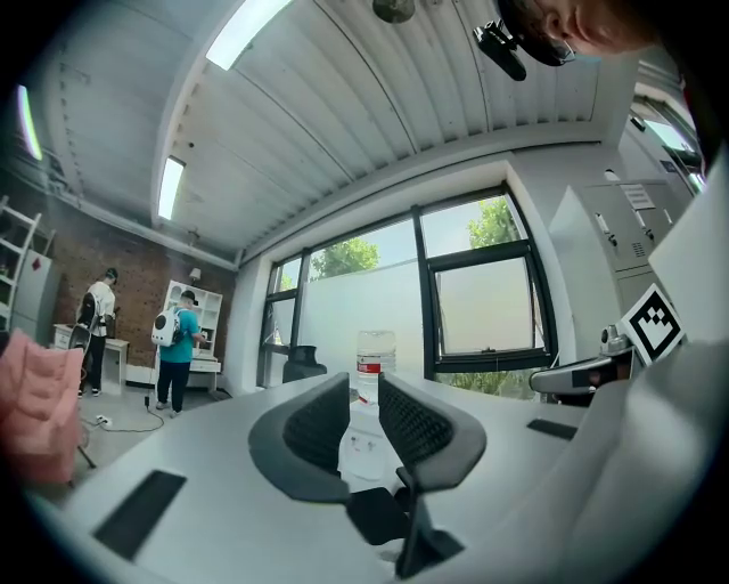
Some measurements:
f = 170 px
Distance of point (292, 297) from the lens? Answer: approximately 2.94 meters
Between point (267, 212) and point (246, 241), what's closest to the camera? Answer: point (267, 212)
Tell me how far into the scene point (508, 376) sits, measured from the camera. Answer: approximately 1.10 meters
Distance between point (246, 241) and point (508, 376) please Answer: approximately 4.78 meters
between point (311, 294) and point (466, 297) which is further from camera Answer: point (311, 294)
